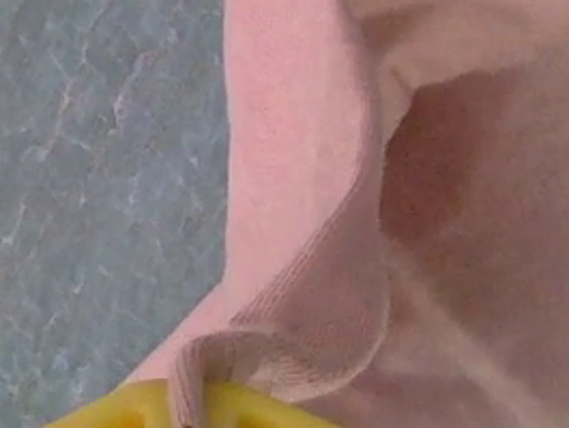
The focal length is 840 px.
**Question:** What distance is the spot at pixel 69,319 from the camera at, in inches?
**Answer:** 16.5 in

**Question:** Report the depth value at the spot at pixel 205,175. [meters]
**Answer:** 0.350 m

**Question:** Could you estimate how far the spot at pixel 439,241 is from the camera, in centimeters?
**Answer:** 24.2 cm

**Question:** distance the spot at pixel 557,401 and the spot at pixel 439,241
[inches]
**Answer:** 2.0 in

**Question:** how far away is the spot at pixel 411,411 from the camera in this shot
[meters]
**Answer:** 0.247 m

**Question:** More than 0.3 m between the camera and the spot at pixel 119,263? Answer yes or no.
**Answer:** Yes

